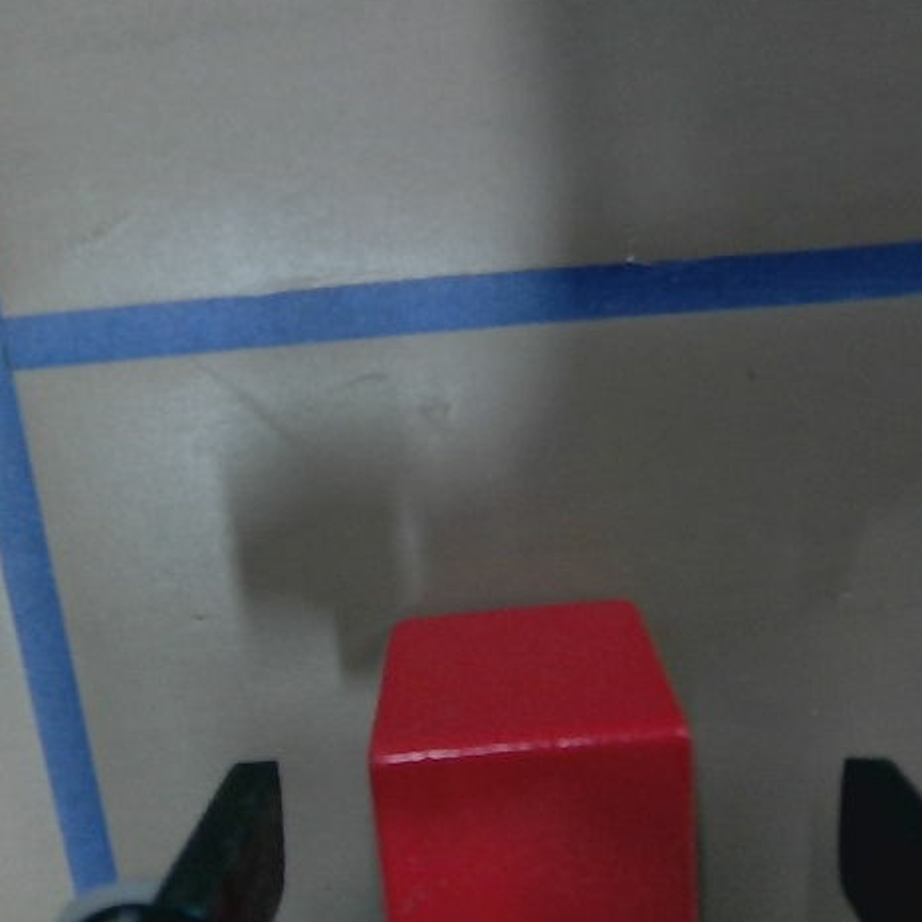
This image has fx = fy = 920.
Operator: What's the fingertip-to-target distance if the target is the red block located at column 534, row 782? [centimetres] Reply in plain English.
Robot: About 2 centimetres.
